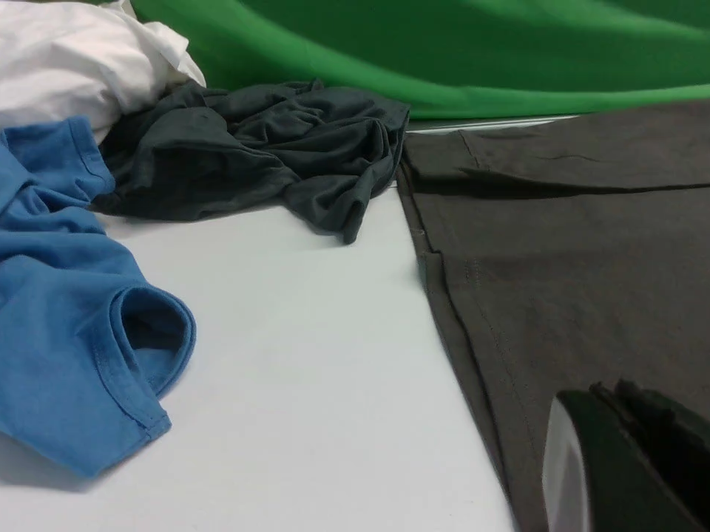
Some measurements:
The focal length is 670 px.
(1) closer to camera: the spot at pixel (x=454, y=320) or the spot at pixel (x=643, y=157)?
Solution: the spot at pixel (x=454, y=320)
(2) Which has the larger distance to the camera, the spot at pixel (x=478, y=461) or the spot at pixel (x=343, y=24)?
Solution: the spot at pixel (x=343, y=24)
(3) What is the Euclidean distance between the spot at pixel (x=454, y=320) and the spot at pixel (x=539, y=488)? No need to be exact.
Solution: 121 mm
